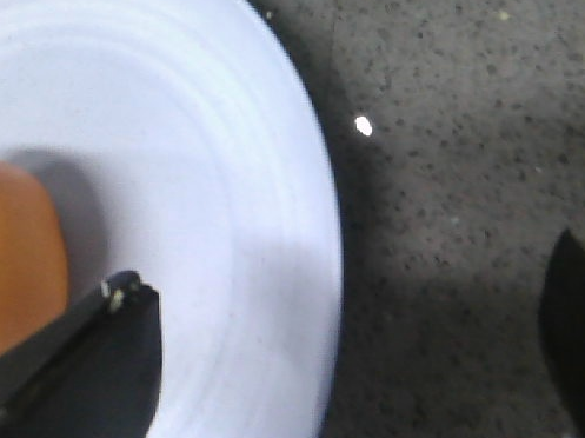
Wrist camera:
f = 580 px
[request] Swiping the orange at pixel 14,266 toward the gripper: left or right, from the camera's view?
A. right
B. left
[reply] A. right
[request] If the goal is to get the orange at pixel 14,266 farther from the photo's vertical midline, should I tap its right or left side?
A. left
B. right
[reply] B. right
